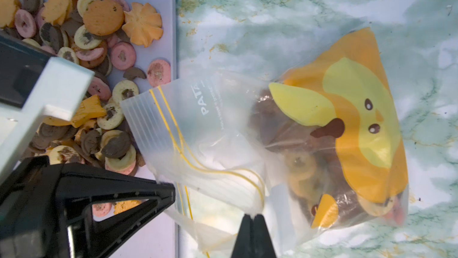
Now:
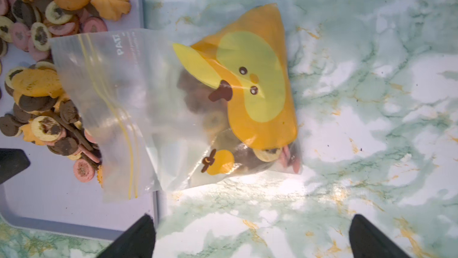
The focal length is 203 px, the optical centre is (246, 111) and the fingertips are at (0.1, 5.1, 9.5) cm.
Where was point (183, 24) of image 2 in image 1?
[218, 52]
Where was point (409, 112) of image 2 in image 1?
out of view
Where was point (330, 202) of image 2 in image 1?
out of view
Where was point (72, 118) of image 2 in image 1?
[94, 149]
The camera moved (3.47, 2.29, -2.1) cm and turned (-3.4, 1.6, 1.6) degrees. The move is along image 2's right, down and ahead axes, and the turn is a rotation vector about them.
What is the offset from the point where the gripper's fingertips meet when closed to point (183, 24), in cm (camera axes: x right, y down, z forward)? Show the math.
In image 1: (218, 52)
Lens distortion: small
Corrected for the turn = (218, 52) rotated by (3.4, -1.6, -1.6) degrees = (210, 39)
Disparity in x = 210 - 183 = 27 px
Pixels from centre = 210 - 246 = -36 px
Depth = (focal length · move right - pixels from centre · move ahead) / disparity = (203 · 3.47 - (-36) · (-2.1)) / 27 = (704.41 - 75.6) / 27 = 628.81 / 27 = 23.3 cm
Right of the camera ≈ -7.2 cm
Down from the camera ≈ -9.4 cm
From the fingertips = (right, down, depth) - fingertips = (-7.2, -9.4, 23.3) - (0.1, 5.1, 9.5) = (-7.3, -14.5, 13.8) cm
Is that point where the fingertips would close? no
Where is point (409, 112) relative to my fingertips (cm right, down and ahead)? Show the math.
In image 1: out of view, so can't triangulate
Estimated depth ≈ 20.6 cm
Right of the camera = (x - centre x) · depth / focal length = (409 - 246) · 20.6 / 203 = 16.5 cm
Down from the camera = (y - centre y) · depth / focal length = (112 - 111) · 20.6 / 203 = 0.1 cm
From the fingertips = (right, down, depth) - fingertips = (16.5, 0.1, 20.6) - (0.1, 5.1, 9.5) = (16.4, -5.0, 11.1) cm
Is that point where the fingertips would close? no
